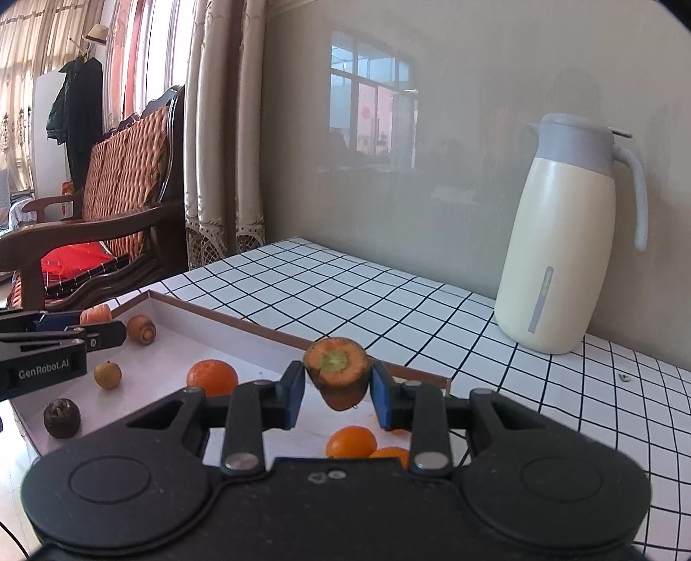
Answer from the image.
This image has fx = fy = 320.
Q: I'd like to know the width of the cut slice.
A. 3.9 cm
B. 5.8 cm
C. 8.5 cm
D. 2.6 cm
A: D
Q: Estimate depth: the tray.
A. 31.3 cm
B. 15.8 cm
A: A
